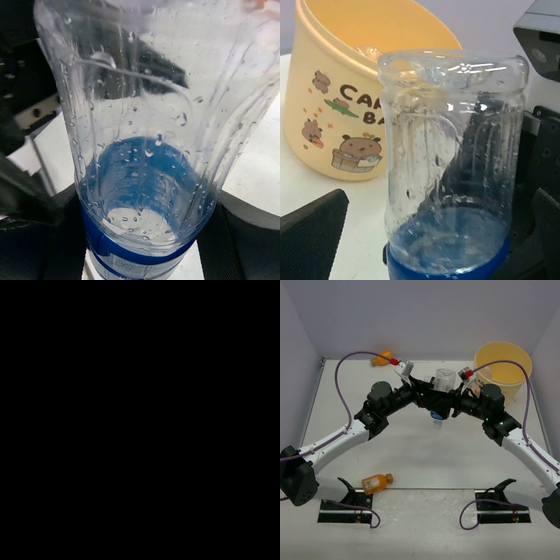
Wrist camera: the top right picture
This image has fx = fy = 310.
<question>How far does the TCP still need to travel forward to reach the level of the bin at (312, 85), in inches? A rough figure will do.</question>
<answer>That'd be 10 inches.</answer>
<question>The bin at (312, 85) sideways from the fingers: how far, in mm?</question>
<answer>It's 168 millimetres left.</answer>
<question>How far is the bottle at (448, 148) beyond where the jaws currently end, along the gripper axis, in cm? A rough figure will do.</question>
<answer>Roughly 2 centimetres ahead of the tips.</answer>
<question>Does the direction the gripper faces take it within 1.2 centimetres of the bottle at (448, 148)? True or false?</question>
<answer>False</answer>
